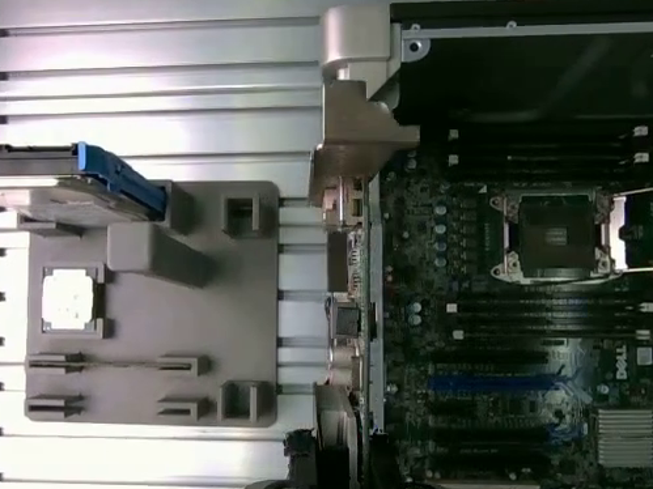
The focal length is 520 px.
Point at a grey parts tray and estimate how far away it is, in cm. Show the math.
Pixel: (153, 317)
Edges: (29, 300), (277, 305)
Size in pixels = √((277 - 29)² + (305 - 300)²) = 248 px
Physical size ≈ 21.3 cm
Distance = focal length × physical size / size in pixels = 520 × 21.3 / 248 = 44.7 cm
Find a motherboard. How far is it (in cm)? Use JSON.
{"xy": [558, 256], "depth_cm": 40.4}
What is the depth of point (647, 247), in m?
0.402
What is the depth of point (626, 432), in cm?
39.3
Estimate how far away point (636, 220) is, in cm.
40.3
